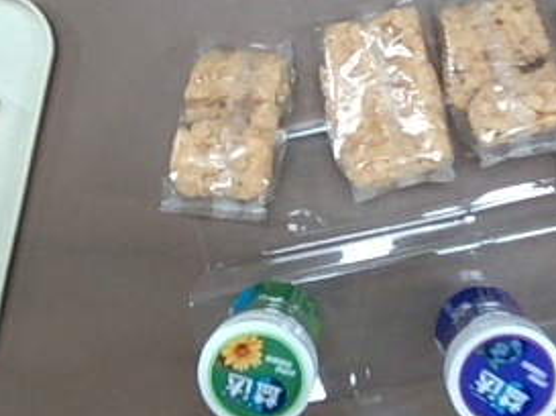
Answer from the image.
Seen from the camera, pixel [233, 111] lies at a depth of 19.1in.
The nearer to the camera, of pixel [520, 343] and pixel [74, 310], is pixel [520, 343].
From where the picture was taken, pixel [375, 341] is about 20.9in away.
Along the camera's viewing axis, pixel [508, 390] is 14.1in out.
